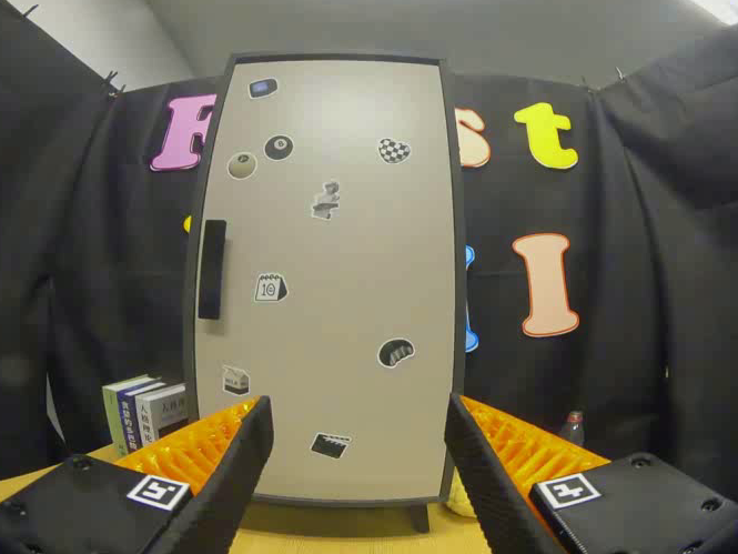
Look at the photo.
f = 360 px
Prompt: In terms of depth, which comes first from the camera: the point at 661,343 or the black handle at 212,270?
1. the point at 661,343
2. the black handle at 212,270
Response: 2

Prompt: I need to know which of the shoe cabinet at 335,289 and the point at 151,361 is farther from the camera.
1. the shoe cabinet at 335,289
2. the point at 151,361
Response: 2

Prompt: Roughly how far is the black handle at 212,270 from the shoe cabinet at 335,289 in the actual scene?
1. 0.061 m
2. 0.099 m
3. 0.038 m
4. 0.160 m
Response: 4

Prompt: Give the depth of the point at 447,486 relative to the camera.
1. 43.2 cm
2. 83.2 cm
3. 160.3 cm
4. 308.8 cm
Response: 1

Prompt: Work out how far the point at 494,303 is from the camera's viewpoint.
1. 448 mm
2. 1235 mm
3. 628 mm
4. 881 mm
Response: 4

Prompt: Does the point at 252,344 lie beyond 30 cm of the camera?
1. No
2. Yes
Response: 2

